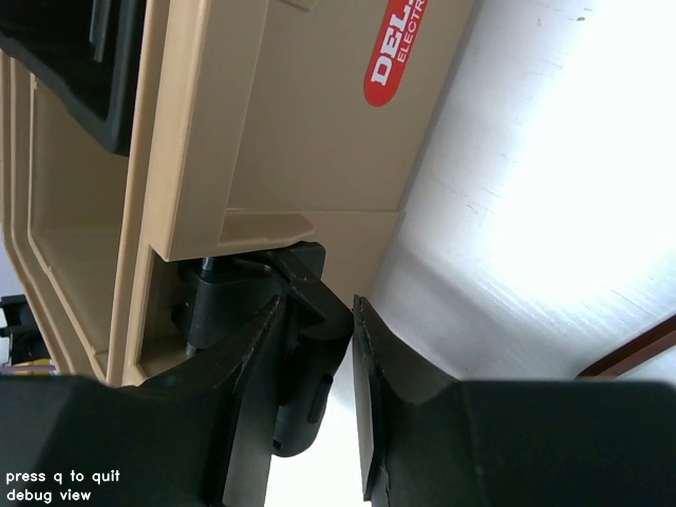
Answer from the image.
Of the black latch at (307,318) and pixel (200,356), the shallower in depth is pixel (200,356).
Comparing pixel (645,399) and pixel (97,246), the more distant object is pixel (97,246).
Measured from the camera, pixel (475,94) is twenty-three centimetres away.
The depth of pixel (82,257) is thirty centimetres.
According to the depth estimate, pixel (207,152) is twelve centimetres from the camera.
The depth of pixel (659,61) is seventeen centimetres.
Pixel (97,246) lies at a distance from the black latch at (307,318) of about twenty-five centimetres.
